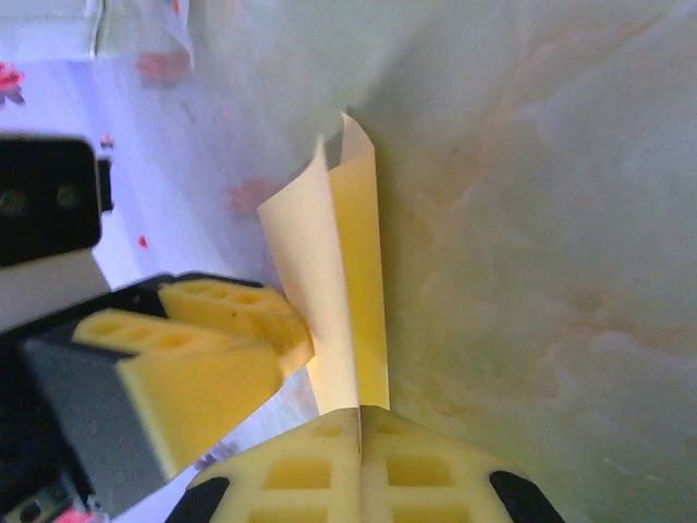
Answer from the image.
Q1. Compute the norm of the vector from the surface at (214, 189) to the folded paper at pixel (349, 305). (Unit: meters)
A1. About 0.13 m.

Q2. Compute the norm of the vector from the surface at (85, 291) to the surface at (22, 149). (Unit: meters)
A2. About 0.06 m.

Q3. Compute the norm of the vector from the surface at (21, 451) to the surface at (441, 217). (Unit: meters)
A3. About 0.14 m.

